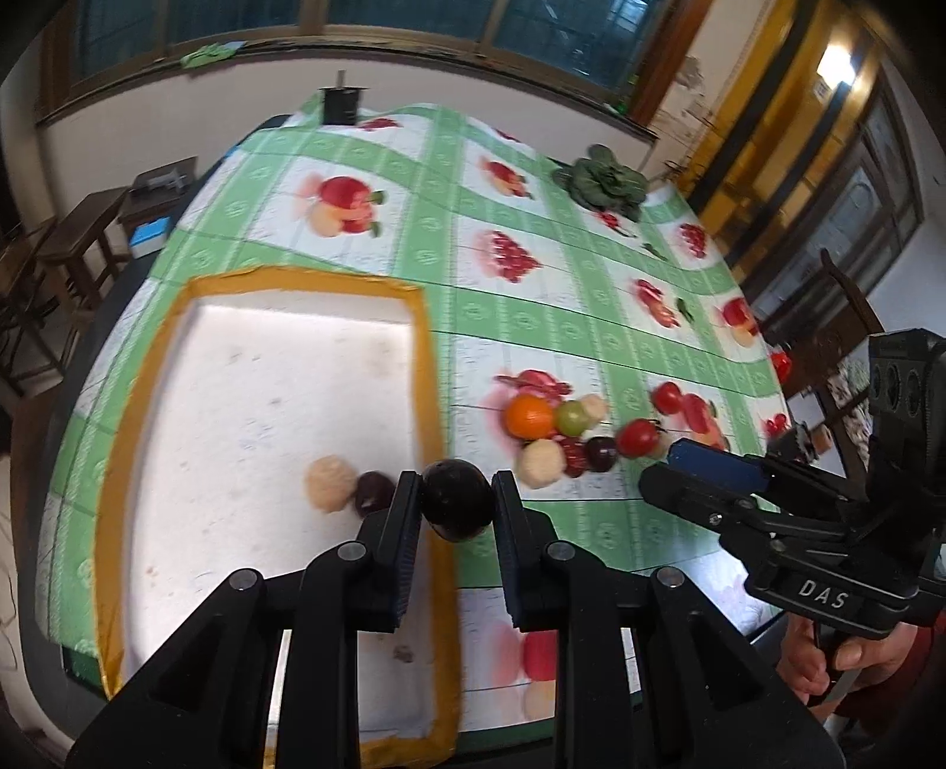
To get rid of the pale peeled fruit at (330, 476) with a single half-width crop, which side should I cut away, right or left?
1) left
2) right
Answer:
1) left
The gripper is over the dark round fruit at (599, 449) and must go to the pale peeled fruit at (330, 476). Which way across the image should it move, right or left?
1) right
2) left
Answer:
2) left
